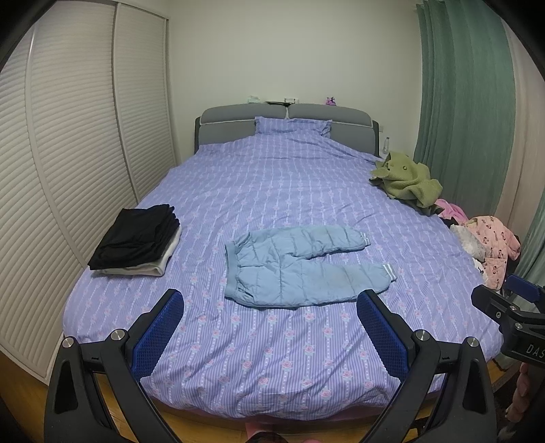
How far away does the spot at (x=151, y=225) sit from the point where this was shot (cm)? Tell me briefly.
About 62.9 cm from the camera.

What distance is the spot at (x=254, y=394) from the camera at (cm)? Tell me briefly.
I'd estimate 36.8 cm.

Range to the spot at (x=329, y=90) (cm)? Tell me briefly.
Around 177.7 cm.

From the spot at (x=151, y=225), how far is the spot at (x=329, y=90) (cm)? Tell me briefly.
212.9 cm or so.

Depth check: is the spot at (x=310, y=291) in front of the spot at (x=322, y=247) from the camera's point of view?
yes

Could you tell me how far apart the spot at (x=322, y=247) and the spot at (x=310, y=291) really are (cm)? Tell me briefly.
I'd say 18.3 cm.

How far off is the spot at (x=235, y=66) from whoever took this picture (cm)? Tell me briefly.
About 170.0 cm from the camera.

